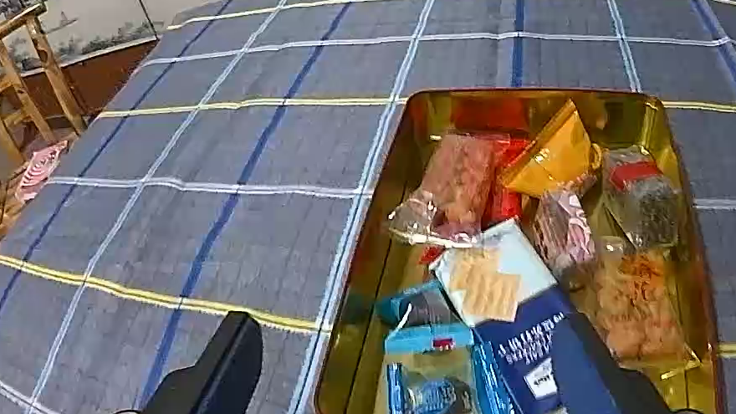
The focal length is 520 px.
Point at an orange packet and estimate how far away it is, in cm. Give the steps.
Location: (556, 150)
Edge pixels: (526, 196), (585, 130)
Span in pixels = sqrt((585 - 526)**2 + (196 - 130)**2) = 89 px
Physical span ~ 5.6 cm
Distance = focal length * physical span / span in pixels = 520 * 5.6 / 89 = 32.7 cm
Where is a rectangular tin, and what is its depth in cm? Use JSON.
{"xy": [361, 266], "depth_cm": 26.8}
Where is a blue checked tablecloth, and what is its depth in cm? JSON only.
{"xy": [209, 155], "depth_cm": 42.9}
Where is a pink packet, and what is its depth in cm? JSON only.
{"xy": [460, 180], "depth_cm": 30.6}
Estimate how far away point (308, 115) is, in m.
0.44
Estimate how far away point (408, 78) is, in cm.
45.9
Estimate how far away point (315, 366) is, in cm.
27.2
